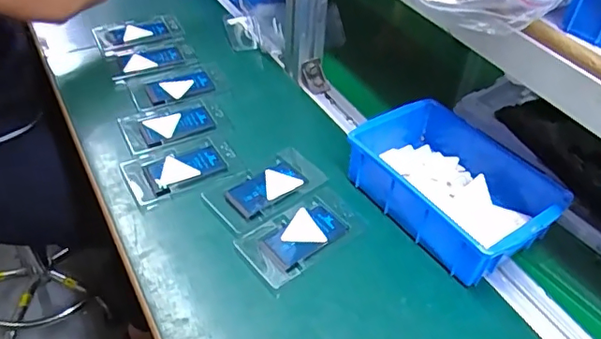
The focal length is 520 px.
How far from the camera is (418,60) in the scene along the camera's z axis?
172.8 centimetres

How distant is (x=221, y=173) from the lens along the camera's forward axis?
23.36 inches

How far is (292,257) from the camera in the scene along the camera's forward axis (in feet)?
1.69

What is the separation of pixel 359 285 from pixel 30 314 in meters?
1.04

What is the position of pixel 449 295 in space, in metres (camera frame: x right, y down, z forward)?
(0.140, 0.118, 0.490)

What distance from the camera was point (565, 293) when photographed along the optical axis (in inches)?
19.93

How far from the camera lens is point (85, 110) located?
75.7 centimetres

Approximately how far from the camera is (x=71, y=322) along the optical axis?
1223 mm

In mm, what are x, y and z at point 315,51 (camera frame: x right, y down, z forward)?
(21, -156, 695)

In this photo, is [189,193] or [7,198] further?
[7,198]

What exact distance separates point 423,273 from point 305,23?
344mm

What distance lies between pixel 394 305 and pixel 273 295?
11.2 centimetres

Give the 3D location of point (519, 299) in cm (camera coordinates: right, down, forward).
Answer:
(20.7, 12.3, 49.4)

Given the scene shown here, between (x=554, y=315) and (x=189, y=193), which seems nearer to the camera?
(x=554, y=315)

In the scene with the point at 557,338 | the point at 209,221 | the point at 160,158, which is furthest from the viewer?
the point at 160,158

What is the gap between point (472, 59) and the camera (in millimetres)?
891

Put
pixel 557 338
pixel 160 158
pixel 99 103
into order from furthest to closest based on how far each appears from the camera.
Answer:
pixel 99 103, pixel 160 158, pixel 557 338

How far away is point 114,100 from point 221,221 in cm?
30.8

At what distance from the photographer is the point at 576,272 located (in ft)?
1.71

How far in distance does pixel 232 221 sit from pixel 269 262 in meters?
0.07

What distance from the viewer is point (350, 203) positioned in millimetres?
562

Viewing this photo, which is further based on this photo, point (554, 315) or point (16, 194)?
point (16, 194)

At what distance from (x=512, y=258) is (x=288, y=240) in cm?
22.7
